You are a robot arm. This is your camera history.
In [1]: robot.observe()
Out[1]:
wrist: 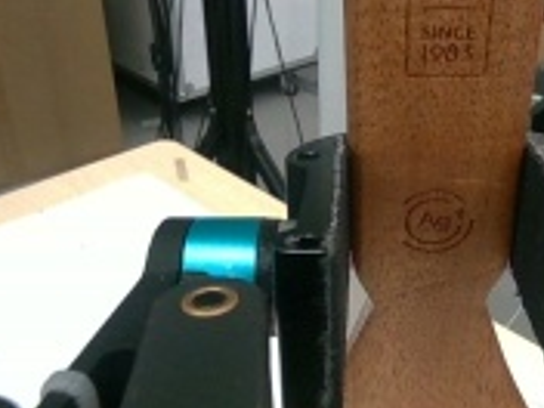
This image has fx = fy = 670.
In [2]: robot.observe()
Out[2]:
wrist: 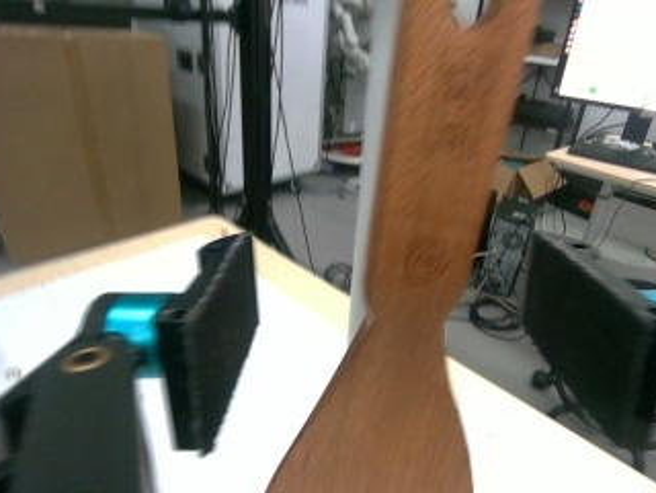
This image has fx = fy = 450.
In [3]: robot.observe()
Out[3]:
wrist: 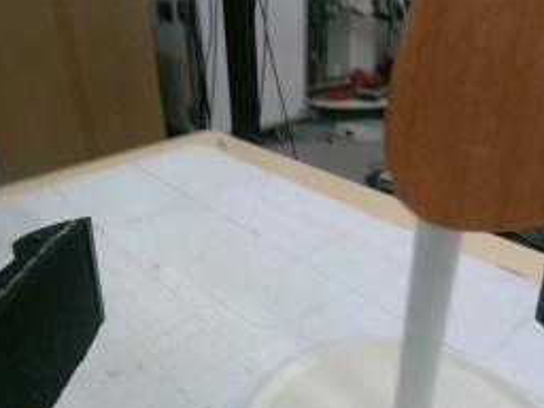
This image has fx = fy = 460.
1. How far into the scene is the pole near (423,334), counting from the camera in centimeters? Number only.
21.0
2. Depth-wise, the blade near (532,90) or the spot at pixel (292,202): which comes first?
blade near (532,90)
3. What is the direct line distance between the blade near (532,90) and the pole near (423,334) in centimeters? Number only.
11.6
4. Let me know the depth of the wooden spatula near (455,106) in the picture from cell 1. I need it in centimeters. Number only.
8.6
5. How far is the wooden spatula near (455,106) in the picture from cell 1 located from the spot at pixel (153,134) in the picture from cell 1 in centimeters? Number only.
243.2
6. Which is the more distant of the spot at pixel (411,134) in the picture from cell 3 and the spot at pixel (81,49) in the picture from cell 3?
spot at pixel (81,49) in the picture from cell 3
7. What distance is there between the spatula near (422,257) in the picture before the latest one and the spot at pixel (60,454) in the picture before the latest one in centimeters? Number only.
6.8
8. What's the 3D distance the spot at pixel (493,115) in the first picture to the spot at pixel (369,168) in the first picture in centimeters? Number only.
1.8
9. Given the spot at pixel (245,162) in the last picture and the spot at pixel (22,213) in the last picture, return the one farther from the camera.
spot at pixel (245,162) in the last picture
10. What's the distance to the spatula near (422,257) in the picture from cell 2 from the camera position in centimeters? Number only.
9.3
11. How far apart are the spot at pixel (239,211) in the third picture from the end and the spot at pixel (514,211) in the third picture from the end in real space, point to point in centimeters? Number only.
70.7
